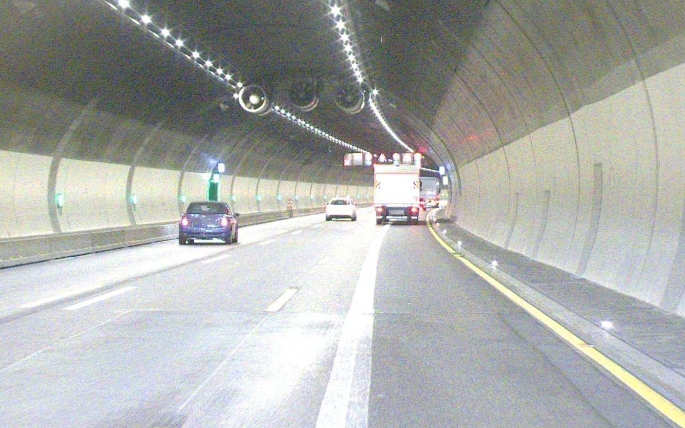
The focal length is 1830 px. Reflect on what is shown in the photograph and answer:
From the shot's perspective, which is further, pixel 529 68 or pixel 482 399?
pixel 529 68

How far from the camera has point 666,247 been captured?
2484cm

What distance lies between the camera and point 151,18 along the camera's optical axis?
60650 mm

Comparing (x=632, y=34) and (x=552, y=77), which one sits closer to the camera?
(x=632, y=34)

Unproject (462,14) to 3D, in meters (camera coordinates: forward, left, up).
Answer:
(43.35, -2.85, 4.70)

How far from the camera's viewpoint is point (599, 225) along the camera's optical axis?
33477mm

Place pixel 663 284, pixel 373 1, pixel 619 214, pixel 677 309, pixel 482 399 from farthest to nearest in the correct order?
pixel 373 1, pixel 619 214, pixel 663 284, pixel 677 309, pixel 482 399

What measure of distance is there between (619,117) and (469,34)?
54.9 feet

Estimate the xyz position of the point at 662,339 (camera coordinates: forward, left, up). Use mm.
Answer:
(18418, -3240, -1265)

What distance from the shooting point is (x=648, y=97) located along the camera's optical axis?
85.9ft

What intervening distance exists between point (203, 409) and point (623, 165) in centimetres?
1840

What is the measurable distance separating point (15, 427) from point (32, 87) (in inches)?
1858

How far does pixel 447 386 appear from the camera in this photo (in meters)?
14.8

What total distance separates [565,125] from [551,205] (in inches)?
224

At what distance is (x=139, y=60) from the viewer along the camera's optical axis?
224 feet

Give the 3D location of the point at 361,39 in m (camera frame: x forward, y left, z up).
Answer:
(68.57, -0.71, 6.52)

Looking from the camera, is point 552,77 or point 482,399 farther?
point 552,77

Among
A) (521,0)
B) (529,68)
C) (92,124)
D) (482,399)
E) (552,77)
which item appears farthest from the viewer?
(92,124)

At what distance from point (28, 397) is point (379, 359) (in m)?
4.49

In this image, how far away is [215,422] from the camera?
12263 mm

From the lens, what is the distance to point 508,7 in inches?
1407

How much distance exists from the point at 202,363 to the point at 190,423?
4195 millimetres

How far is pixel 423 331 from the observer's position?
20.4m
